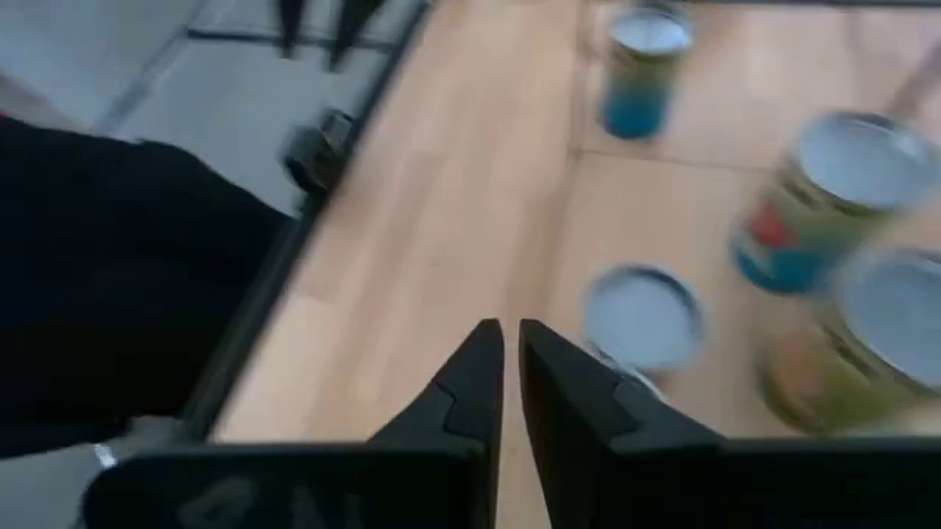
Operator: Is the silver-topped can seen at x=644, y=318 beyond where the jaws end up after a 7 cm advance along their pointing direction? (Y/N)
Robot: Y
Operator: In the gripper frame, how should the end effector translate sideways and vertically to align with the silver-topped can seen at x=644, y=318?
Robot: right 9.0 cm and down 6.9 cm
